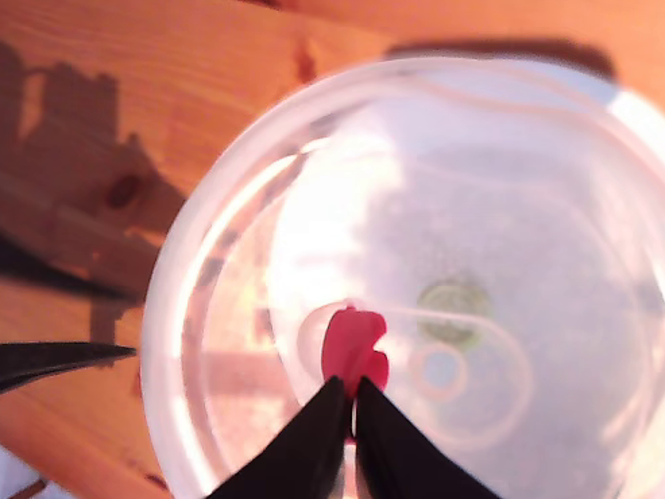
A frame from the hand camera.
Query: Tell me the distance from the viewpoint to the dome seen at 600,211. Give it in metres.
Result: 0.245 m, roughly.
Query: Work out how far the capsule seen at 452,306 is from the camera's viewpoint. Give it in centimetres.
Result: About 27.0 cm.
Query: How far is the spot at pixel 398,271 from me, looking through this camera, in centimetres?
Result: About 27.8 cm from the camera.
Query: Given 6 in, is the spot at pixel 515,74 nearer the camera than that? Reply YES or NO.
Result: NO
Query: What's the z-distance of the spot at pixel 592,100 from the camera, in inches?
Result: Roughly 9.3 in.
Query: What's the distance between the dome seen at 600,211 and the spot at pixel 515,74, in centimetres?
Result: Straight line: 6.4 cm.
